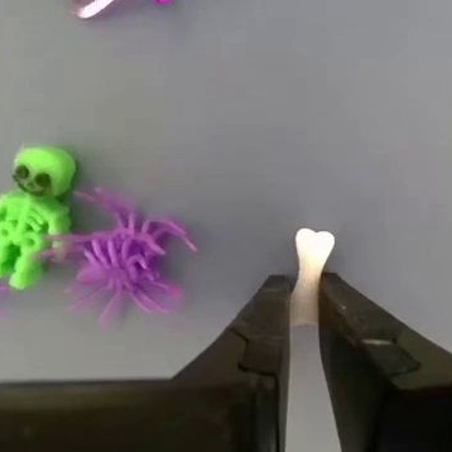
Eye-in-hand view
Should the camera pan right to bring the green plastic skeleton to the centre of the shot? Answer in JSON.
Answer:
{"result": "no"}
Does a leftward nudge carry the green plastic skeleton toward the centre or away from the centre of the image? Answer in JSON.
Answer:
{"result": "away from the centre"}
